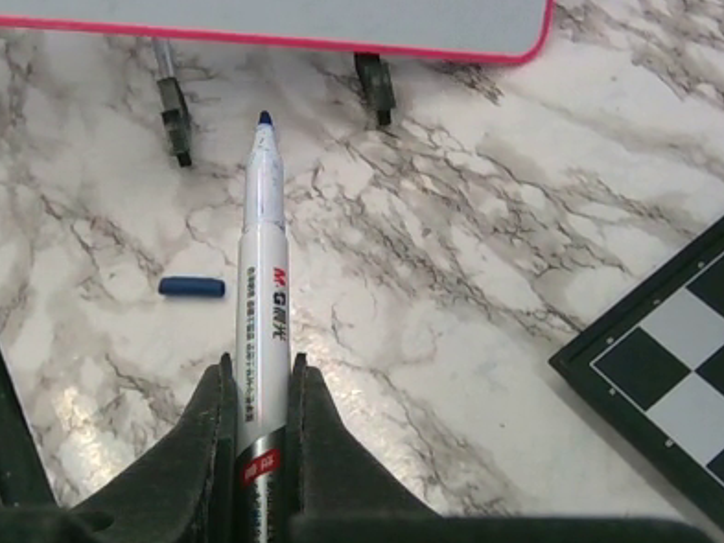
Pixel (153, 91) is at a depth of 56 centimetres.
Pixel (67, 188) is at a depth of 52 centimetres.
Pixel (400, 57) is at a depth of 55 centimetres.
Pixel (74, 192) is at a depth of 51 centimetres.
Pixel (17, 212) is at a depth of 51 centimetres.
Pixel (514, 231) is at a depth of 46 centimetres.
